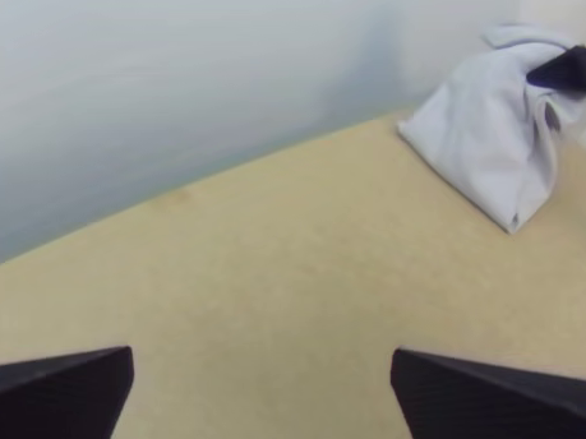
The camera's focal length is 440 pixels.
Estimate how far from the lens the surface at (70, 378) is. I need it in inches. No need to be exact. 3 in
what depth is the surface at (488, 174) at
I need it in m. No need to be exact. 0.45 m
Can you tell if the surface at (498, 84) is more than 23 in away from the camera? no
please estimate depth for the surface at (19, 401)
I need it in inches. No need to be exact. 2 in
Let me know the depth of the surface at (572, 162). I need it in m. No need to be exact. 0.57 m
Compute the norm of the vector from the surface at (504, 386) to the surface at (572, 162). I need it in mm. 650 mm
